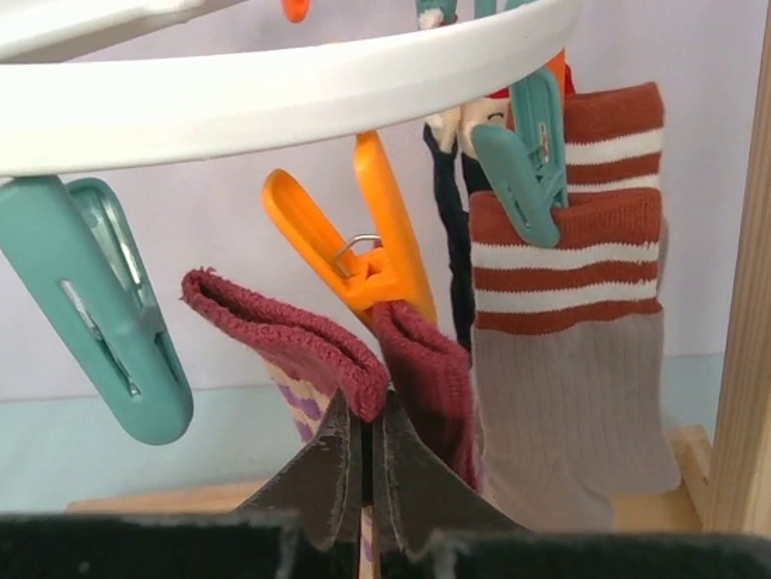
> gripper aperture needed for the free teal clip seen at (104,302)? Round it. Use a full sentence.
The free teal clip seen at (104,302) is approximately 2 centimeters in width.
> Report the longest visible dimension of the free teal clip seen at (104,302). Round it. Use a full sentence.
Lengthwise, the free teal clip seen at (104,302) comes in at around 6 centimeters.
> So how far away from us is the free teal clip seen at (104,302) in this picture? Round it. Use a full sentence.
Relative to the camera, the free teal clip seen at (104,302) sits at a depth of 12 centimeters.
